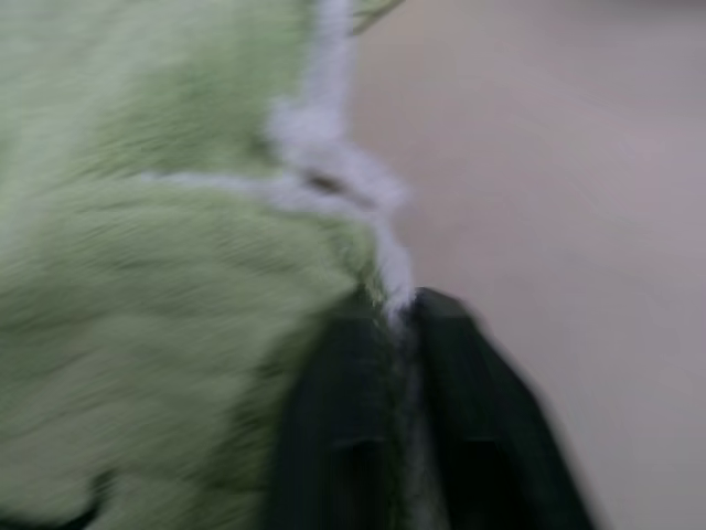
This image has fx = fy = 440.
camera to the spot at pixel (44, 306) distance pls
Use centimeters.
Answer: 8.2cm
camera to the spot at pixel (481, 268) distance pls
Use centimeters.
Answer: 10.2cm
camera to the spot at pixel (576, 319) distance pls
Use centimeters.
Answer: 9.6cm
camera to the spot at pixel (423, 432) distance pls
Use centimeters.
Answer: 7.9cm
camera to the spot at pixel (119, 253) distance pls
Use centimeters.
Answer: 8.6cm
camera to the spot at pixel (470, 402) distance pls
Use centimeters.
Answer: 6.6cm
